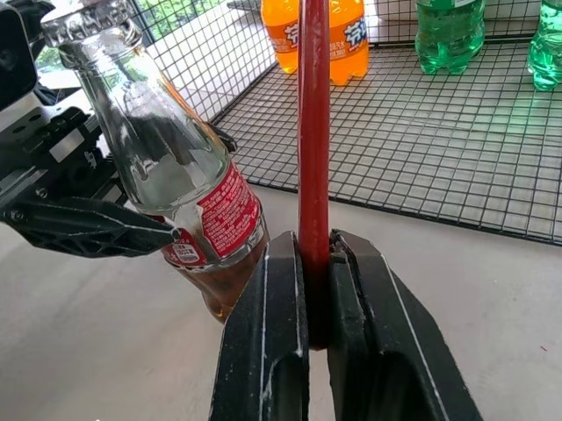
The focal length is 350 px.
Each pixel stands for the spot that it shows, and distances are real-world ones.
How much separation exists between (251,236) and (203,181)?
41 mm

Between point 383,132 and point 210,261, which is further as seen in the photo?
point 383,132

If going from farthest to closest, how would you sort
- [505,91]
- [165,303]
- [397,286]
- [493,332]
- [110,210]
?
[505,91]
[165,303]
[493,332]
[110,210]
[397,286]

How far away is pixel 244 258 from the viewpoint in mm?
178

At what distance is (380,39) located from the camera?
0.420m

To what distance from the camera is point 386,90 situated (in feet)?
1.169

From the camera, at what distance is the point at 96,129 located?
0.572 feet

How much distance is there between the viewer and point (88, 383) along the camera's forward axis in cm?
22.2

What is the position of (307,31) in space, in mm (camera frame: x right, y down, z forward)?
(7, -40, 77)

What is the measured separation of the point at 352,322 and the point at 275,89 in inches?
15.35

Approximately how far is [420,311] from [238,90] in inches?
16.22

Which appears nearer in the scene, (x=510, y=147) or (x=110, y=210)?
(x=110, y=210)

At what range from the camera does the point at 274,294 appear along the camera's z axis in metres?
0.068

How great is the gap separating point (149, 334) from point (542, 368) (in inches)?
8.79

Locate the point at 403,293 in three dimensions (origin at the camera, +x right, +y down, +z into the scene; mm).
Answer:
(24, 16, 68)

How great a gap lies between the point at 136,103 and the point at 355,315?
0.386ft

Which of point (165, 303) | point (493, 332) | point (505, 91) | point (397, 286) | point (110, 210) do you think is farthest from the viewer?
point (505, 91)

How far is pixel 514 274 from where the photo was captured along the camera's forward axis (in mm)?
195

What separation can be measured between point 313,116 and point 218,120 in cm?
33.9

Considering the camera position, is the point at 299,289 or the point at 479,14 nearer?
the point at 299,289

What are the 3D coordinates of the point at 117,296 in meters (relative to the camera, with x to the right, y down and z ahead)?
(-0.124, 0.067, 0.266)

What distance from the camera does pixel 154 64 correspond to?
0.142 metres

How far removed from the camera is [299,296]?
0.222 ft
